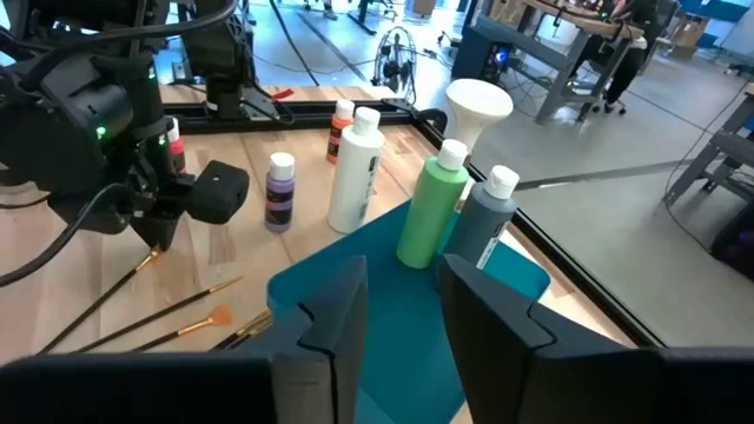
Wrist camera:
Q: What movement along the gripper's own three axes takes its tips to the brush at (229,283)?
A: You'd move 16.5 cm left, 16.0 cm down and 25.4 cm forward.
